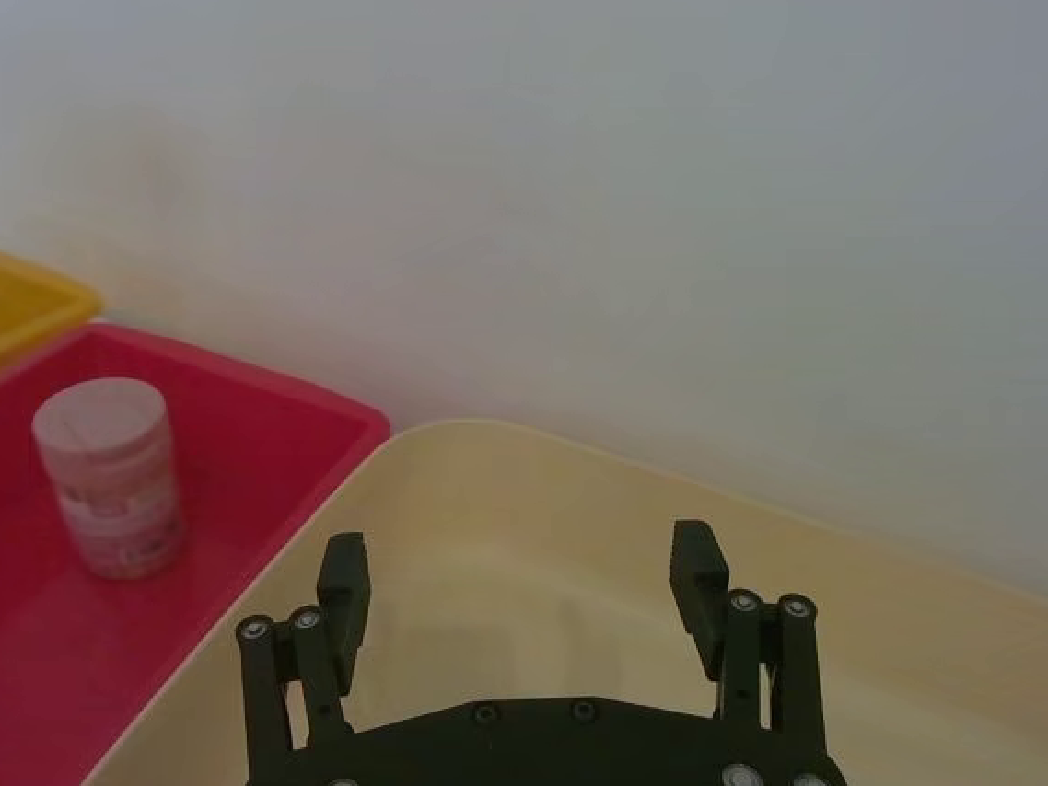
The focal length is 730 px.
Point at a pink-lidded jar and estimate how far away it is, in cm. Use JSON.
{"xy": [100, 431], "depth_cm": 28.4}
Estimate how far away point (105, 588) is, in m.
0.314
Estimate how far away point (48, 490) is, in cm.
35.0
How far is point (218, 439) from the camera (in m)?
0.366
